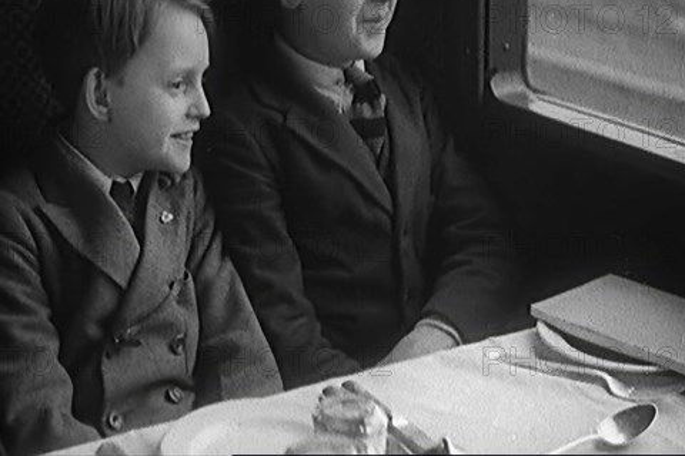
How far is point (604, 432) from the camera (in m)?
2.381
